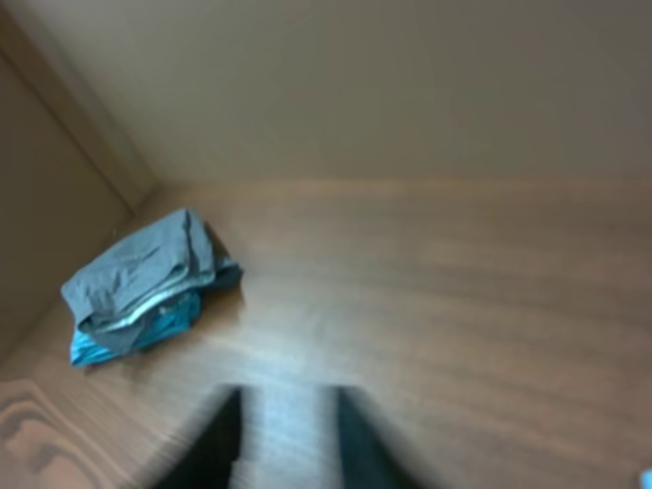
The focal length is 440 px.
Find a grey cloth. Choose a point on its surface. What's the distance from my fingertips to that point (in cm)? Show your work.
Where the fingertips would meet: at (288, 404), depth ≈ 9.5 cm
Grey cloth: at (155, 265), depth ≈ 70.0 cm
Forward = object depth − fingertip depth = 70.0 − 9.5 = 60.5 cm
Right of the fingertips ≈ -21.3 cm
Down from the fingertips ≈ 0.1 cm
Straight-line distance = √(forward² + right² + down²) = √(60.5² + (-21.3)² + 0.1²) = 64.1 cm
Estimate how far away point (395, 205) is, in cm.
71.1
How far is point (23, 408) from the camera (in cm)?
75.1
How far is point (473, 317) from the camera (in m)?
0.52
